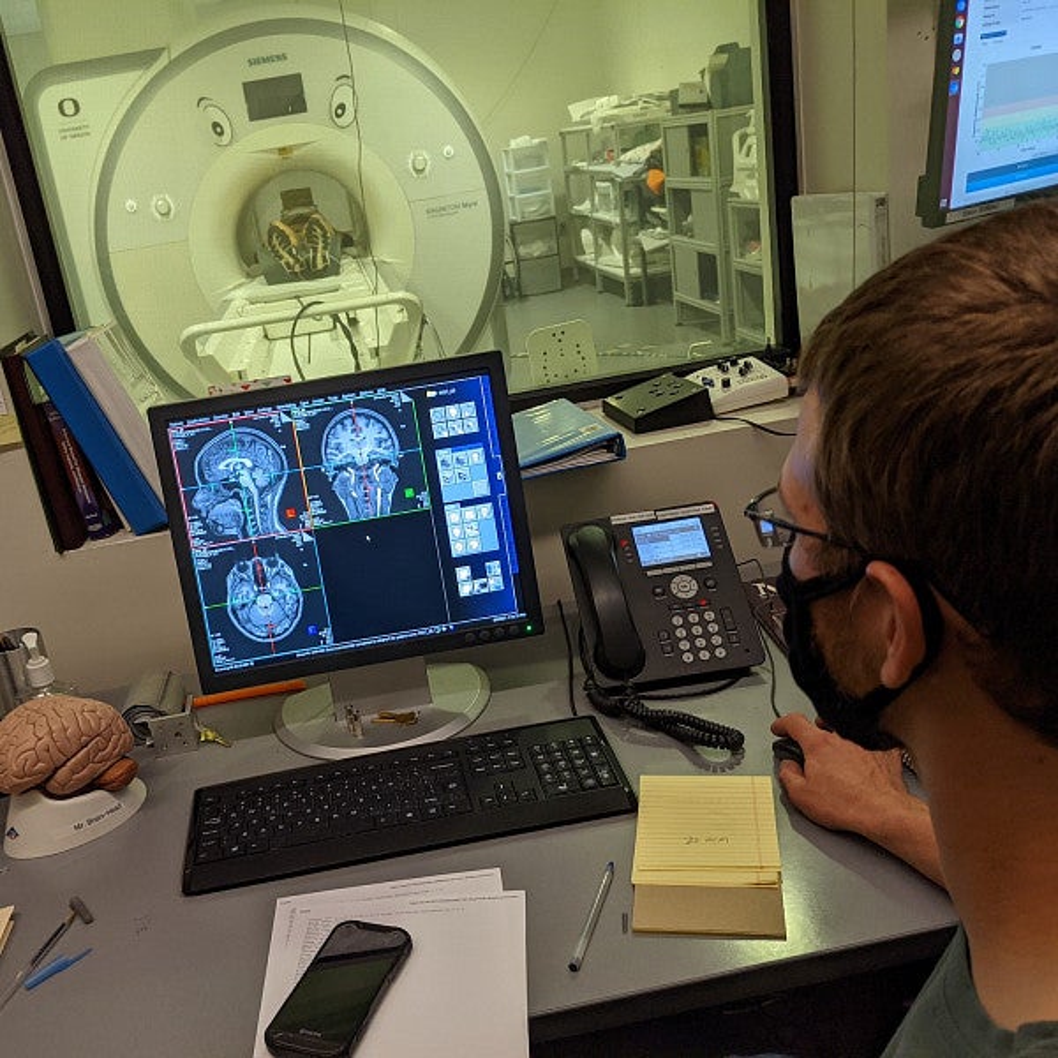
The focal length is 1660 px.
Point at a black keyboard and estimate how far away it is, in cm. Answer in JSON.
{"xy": [402, 804], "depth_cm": 153.1}
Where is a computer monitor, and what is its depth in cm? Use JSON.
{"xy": [351, 543], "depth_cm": 164.3}
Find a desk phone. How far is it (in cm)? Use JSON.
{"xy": [660, 596], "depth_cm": 172.9}
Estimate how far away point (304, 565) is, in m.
1.639
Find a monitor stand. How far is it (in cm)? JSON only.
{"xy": [381, 707], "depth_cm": 170.4}
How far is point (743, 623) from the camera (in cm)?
172.0
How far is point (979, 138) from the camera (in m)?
1.769
